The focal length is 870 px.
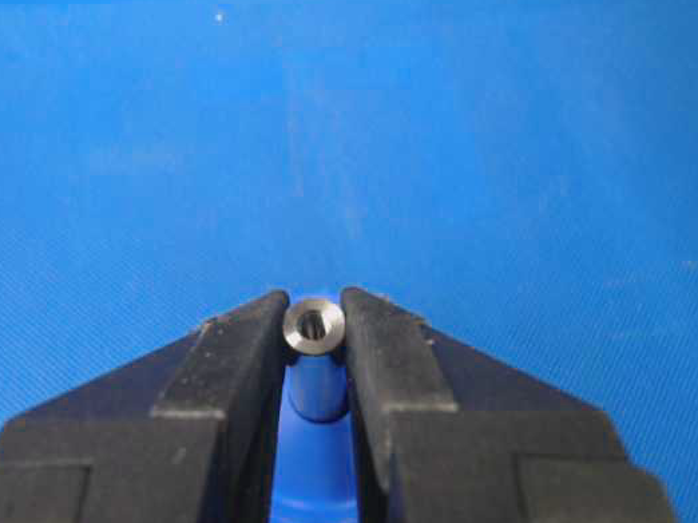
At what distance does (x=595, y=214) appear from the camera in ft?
0.86

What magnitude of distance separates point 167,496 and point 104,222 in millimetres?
178

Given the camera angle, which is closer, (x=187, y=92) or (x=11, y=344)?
(x=11, y=344)

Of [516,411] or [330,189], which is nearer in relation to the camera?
[516,411]

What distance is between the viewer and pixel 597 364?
23.7cm

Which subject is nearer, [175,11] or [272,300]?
[272,300]

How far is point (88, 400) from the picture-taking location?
100 millimetres

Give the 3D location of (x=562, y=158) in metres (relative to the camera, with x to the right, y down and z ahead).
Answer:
(0.066, -0.032, 0.271)

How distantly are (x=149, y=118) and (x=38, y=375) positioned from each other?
0.09 meters

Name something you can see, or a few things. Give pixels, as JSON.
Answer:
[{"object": "shaft", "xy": [313, 325]}]

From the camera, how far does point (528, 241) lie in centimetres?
25.5

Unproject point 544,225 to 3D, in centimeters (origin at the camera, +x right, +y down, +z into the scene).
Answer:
(5.8, -1.1, 25.8)

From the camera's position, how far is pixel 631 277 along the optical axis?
0.826 feet

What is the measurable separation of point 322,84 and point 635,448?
143 mm

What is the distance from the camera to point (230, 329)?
128mm

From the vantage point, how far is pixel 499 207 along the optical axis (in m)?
0.26

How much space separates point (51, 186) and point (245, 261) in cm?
6.2

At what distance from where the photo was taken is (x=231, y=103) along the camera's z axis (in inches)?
10.70
